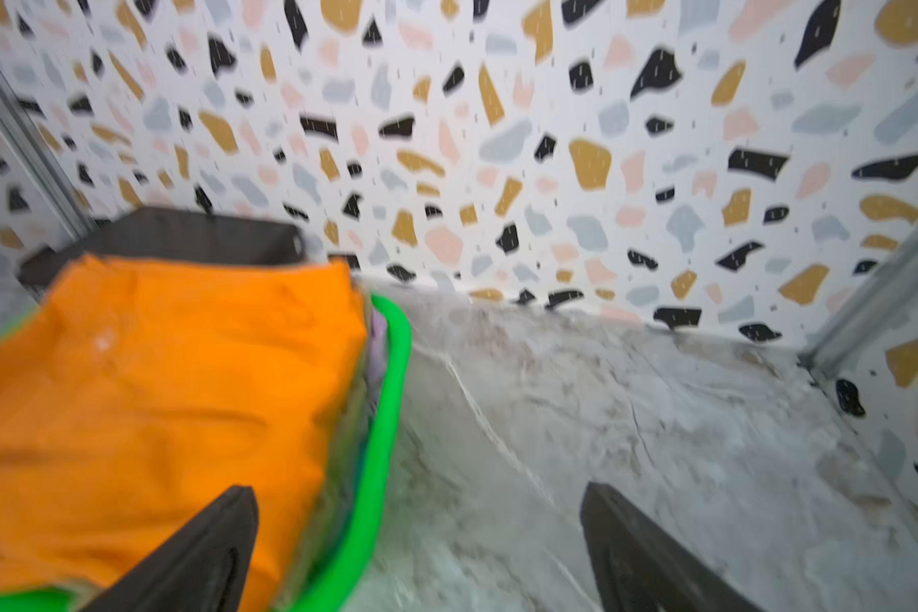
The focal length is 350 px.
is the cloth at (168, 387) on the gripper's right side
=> No.
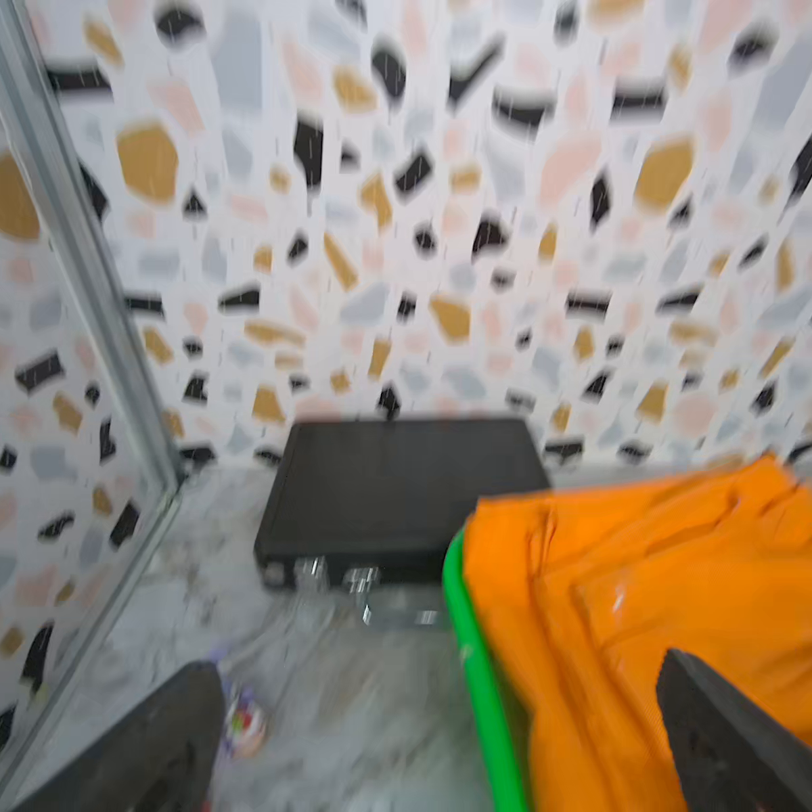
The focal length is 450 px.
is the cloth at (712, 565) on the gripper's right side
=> Yes.
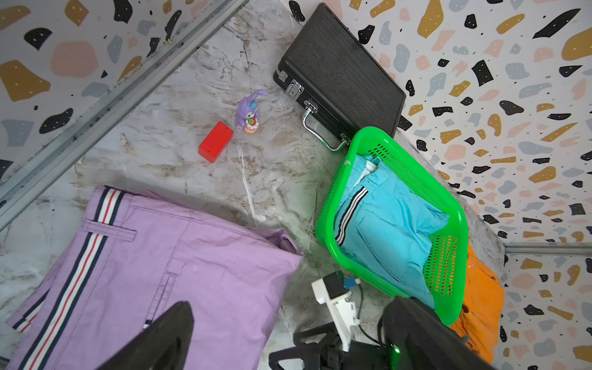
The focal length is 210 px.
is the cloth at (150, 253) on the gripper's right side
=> No.
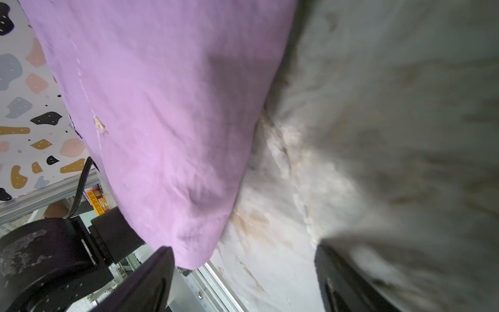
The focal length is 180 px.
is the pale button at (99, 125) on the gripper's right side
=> No.
